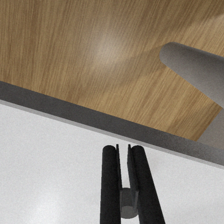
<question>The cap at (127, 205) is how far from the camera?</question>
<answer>Approximately 13cm</answer>
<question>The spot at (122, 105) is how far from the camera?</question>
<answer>Approximately 81cm</answer>
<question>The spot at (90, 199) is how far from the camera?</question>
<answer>Approximately 16cm</answer>
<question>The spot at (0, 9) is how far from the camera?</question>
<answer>Approximately 60cm</answer>
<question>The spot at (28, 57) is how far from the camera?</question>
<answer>Approximately 68cm</answer>
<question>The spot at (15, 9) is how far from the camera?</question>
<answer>Approximately 60cm</answer>
